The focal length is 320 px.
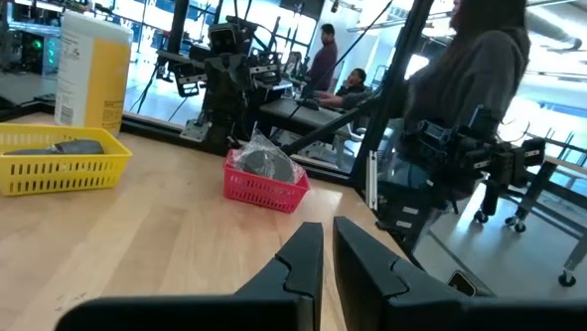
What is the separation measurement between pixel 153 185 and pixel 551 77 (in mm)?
4821

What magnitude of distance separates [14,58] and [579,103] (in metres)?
6.333

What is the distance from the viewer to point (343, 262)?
8.7 cm

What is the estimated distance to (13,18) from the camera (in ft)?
11.481

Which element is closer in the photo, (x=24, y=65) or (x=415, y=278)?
(x=415, y=278)

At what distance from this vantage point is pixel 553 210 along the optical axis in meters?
3.412

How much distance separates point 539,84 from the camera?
3.899 m

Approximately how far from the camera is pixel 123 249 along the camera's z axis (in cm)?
35.4

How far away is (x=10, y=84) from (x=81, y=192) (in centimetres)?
365.1

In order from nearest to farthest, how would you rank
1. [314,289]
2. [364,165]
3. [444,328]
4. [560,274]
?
[444,328]
[314,289]
[364,165]
[560,274]

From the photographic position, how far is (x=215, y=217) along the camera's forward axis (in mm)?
481

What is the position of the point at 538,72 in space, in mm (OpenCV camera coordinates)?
(2987, -1136, 3873)

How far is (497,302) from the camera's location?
0.035 metres

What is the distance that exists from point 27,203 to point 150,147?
294mm

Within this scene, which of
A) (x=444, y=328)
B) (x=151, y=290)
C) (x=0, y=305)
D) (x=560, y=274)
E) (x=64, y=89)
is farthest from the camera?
(x=560, y=274)

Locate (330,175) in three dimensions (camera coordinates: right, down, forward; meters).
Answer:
(0.092, 0.025, 0.807)

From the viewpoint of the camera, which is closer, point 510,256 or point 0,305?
point 0,305

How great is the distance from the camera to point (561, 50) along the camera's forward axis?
369.9cm

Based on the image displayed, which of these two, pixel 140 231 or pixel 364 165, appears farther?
pixel 364 165

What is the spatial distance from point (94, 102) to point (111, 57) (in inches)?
3.44

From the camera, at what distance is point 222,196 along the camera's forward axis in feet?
1.821

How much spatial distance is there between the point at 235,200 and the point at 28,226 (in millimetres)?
283

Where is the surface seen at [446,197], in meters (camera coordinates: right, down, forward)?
(0.420, 0.087, 0.875)
